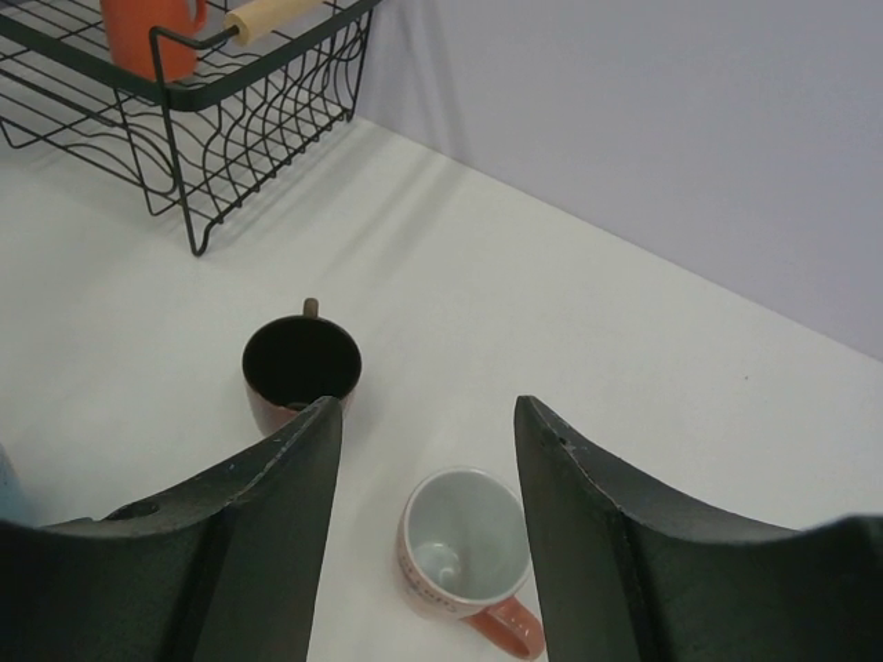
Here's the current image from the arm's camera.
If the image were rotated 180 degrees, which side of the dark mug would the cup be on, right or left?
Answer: left
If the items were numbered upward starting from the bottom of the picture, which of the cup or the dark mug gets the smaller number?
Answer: the cup
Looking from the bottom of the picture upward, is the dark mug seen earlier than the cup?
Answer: no
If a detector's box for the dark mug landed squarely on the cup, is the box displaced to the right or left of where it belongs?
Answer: right
